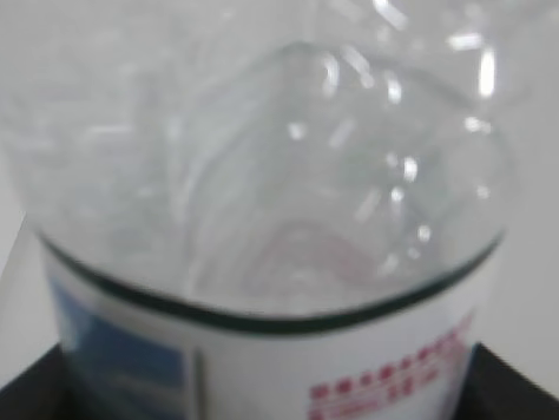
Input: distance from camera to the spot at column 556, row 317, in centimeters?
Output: 31.0 centimeters
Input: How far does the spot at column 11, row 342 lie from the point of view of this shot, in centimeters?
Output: 45.2 centimeters
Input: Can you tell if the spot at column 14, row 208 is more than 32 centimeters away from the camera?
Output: yes
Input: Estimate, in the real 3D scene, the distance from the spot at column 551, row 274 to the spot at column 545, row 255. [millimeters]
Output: 11 millimeters
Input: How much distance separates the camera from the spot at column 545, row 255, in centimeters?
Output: 32.1 centimeters
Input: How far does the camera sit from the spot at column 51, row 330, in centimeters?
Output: 45.2 centimeters
